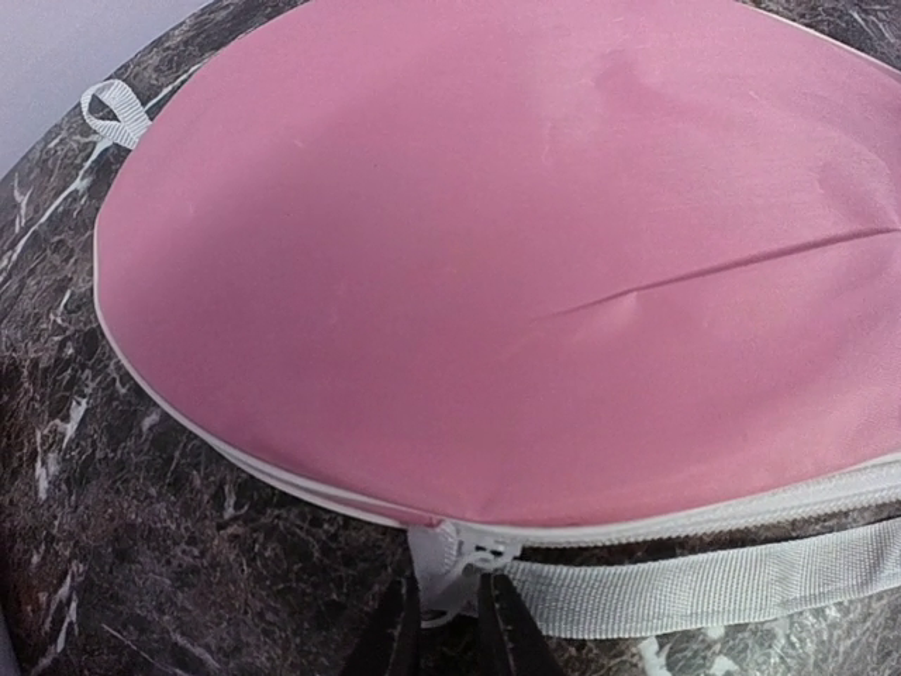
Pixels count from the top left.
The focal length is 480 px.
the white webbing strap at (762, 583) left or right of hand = Right
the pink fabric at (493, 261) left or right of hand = Right
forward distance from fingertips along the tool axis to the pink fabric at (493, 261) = 59 millimeters
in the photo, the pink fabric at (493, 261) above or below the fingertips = Above
